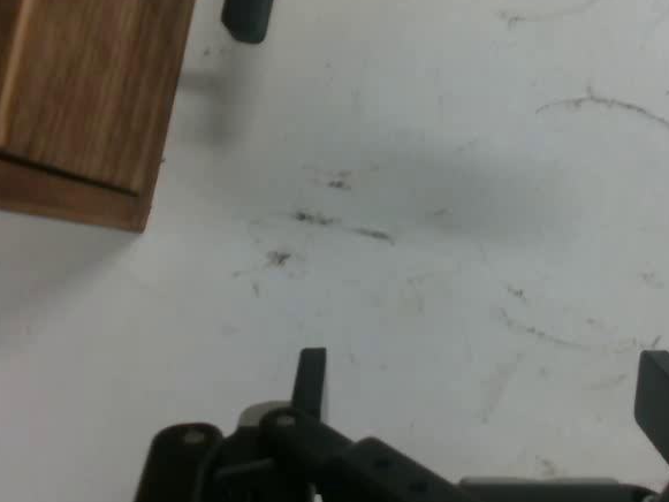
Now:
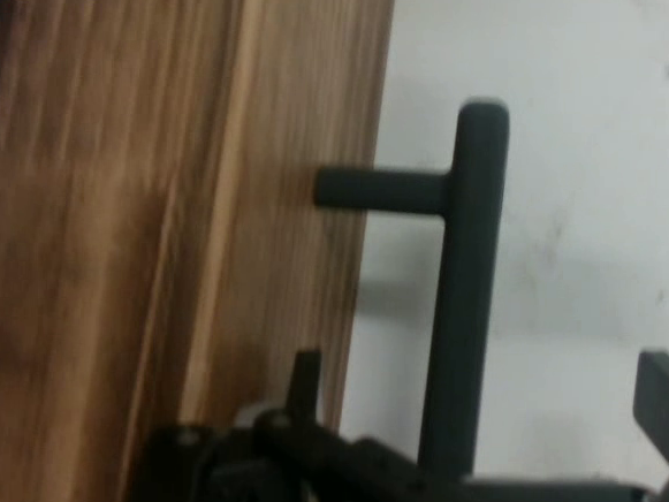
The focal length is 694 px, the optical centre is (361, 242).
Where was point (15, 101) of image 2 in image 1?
out of view
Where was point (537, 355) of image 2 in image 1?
out of view
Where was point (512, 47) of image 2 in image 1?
out of view
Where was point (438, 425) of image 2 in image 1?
out of view
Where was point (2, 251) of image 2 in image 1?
out of view
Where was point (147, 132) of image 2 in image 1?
out of view
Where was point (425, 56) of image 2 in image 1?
out of view
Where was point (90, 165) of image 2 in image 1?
out of view
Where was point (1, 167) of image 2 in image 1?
out of view
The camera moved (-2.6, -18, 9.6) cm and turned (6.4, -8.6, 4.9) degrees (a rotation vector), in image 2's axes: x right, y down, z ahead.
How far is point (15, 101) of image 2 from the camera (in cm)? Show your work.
Match in image 1: out of view, so can't triangulate
Estimated depth ~ 15.8 cm
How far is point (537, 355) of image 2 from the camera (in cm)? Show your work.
Match in image 1: out of view, so can't triangulate
Estimated depth ~ 25.4 cm
